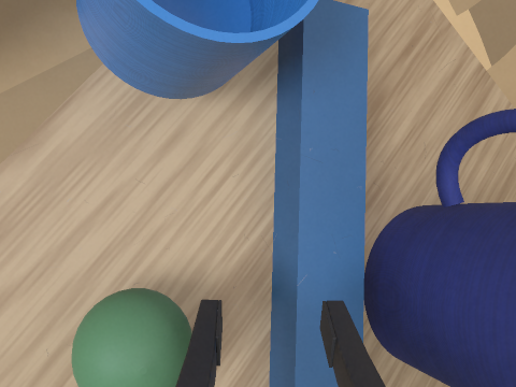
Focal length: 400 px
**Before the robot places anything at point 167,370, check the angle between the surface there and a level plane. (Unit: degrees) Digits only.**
23

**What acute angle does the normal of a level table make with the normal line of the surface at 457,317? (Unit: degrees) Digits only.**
89

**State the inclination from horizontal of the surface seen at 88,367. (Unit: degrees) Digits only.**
50

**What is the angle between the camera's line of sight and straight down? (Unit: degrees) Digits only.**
25

